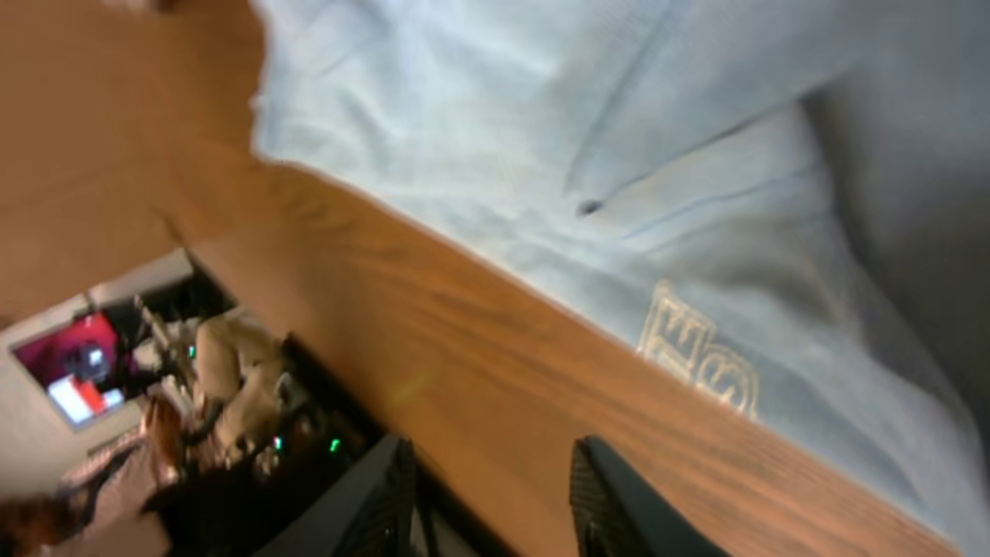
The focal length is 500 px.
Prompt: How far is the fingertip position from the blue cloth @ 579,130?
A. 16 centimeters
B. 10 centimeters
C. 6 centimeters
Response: B

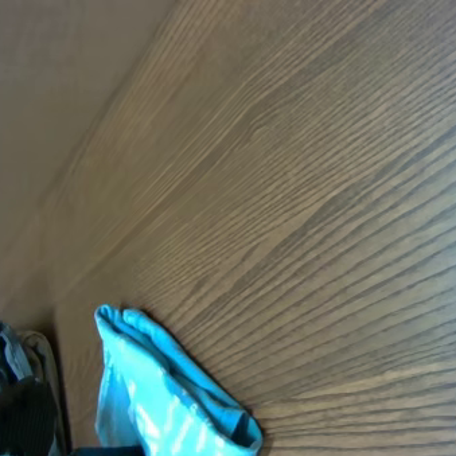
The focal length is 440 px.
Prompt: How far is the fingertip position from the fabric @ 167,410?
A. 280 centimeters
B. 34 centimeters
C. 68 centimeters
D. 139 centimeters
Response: B

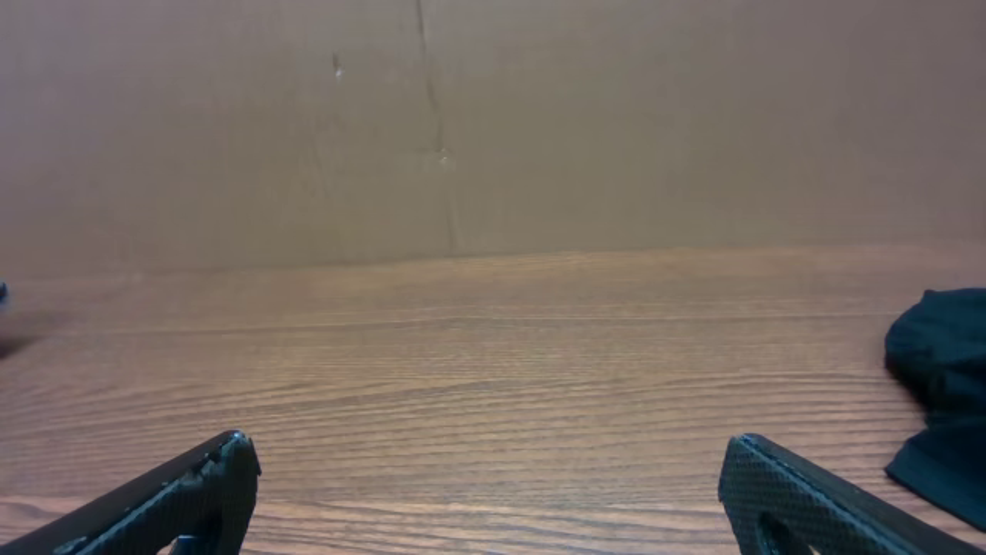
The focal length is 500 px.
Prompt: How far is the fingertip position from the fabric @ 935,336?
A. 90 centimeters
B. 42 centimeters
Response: B

